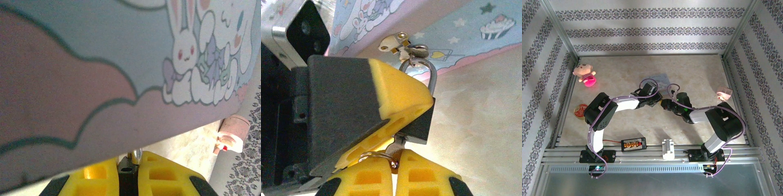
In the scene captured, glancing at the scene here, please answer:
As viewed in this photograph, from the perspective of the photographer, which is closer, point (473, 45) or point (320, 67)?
point (320, 67)

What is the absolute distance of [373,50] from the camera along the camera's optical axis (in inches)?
4.18

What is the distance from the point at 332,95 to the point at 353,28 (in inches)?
3.22

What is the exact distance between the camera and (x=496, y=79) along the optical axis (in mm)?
110

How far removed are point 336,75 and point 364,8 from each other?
7.8 cm

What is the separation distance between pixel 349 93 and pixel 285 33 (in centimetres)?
7.3

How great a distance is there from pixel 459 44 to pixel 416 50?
0.091ft

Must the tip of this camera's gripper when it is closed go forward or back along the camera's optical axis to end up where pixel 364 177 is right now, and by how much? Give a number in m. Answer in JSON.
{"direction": "back", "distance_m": 0.023}

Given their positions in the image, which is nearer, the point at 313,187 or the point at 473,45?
the point at 313,187

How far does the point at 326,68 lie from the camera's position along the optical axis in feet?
0.23

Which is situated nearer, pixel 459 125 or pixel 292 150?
pixel 292 150

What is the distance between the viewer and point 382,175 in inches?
2.60

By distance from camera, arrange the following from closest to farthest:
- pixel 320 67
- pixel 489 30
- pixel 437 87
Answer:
pixel 320 67 → pixel 489 30 → pixel 437 87

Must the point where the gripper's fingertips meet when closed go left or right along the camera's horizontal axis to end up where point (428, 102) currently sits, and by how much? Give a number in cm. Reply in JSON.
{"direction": "right", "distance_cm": 1.8}

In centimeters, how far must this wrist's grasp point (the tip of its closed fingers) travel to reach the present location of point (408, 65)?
6.2

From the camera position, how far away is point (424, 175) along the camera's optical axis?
7.0cm

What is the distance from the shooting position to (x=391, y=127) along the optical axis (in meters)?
0.08

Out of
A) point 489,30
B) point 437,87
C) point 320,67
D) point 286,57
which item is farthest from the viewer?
point 437,87

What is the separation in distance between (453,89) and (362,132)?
0.10 metres

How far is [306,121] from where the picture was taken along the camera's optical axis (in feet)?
0.23

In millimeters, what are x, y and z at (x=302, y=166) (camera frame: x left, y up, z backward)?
(38, -29, -66)

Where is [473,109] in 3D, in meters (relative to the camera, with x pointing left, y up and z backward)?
(-0.061, -0.009, -0.117)

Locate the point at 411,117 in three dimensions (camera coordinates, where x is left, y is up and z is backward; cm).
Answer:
(-1.0, -1.0, -8.5)

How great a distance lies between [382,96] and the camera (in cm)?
6.7

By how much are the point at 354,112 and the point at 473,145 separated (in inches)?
3.59

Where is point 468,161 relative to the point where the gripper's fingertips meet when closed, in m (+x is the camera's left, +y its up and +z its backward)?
(-0.053, -0.010, -0.018)

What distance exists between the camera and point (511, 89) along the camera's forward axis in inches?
4.04
